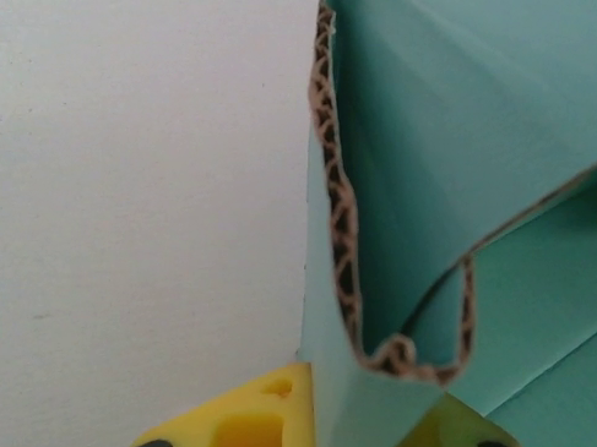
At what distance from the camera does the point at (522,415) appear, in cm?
13.1
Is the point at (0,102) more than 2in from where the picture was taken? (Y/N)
Y
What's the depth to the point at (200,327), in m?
0.125
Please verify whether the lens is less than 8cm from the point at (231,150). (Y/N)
N
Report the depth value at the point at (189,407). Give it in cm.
12.1
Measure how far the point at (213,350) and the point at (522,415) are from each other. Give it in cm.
8.7
